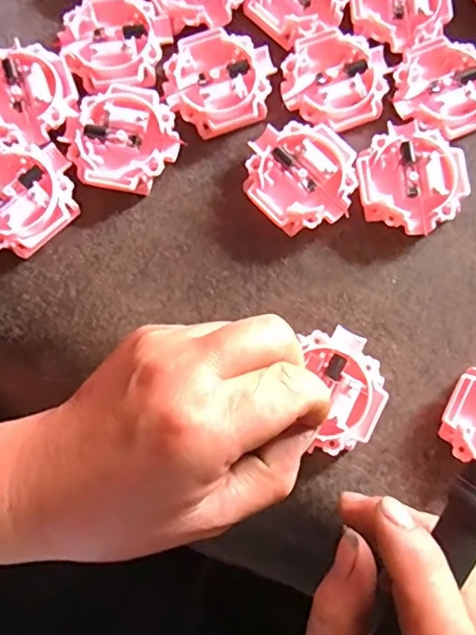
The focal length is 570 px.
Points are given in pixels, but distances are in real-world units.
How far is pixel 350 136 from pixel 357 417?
142mm

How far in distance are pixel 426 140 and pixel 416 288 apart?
0.239ft

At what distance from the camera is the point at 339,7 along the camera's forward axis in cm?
28.4

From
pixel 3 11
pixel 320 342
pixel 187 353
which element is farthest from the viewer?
pixel 3 11

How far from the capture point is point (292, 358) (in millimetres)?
225

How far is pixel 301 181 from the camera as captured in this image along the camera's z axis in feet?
0.882

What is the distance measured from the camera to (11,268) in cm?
27.9

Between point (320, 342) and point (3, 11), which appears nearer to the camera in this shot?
point (320, 342)

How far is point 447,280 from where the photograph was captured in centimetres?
27.2

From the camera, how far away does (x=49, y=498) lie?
0.713 ft

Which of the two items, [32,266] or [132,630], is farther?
[132,630]

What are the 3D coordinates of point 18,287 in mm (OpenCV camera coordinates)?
(-104, -15, 279)

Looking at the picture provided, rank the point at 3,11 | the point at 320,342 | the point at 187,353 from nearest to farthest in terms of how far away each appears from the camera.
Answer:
1. the point at 187,353
2. the point at 320,342
3. the point at 3,11

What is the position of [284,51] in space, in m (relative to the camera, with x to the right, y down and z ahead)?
(0.024, -0.138, 0.285)

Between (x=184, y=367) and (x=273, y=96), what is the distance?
15.2 centimetres

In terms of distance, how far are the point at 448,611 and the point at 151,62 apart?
26.7 centimetres

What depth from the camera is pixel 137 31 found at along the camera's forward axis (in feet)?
0.927

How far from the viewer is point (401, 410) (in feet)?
0.869

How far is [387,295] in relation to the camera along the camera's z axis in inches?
10.72

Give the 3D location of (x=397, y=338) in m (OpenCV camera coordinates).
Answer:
(0.077, 0.010, 0.269)

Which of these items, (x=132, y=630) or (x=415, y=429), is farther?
(x=132, y=630)

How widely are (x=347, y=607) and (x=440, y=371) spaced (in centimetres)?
11.3

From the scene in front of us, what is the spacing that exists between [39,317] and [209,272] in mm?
83
